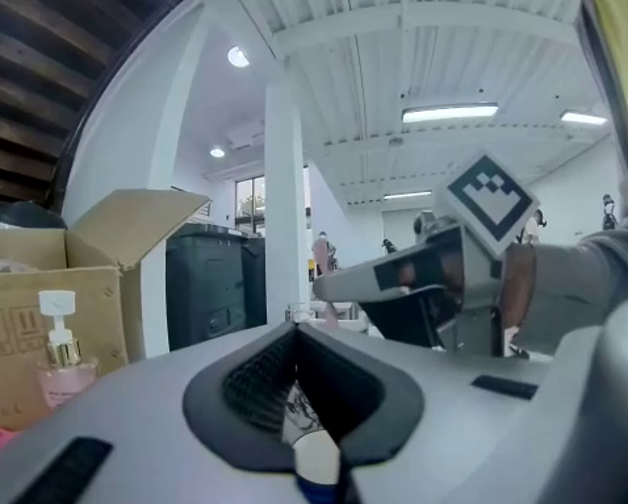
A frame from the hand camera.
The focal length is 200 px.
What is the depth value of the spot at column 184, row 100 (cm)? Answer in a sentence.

Seen from the camera, the spot at column 184, row 100 lies at a depth of 58.2 cm.

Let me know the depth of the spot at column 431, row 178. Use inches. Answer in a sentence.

The z-distance from the camera to the spot at column 431, row 178 is 161.4 in.

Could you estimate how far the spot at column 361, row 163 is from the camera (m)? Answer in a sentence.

The spot at column 361, row 163 has a depth from the camera of 3.493 m.

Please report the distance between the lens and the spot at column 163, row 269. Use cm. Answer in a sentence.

The distance from the camera to the spot at column 163, row 269 is 56.3 cm.

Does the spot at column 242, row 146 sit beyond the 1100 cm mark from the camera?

No.

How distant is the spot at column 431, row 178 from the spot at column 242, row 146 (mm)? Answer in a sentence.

In the real scene, the spot at column 242, row 146 and the spot at column 431, row 178 are separated by 5647 mm, point to point.

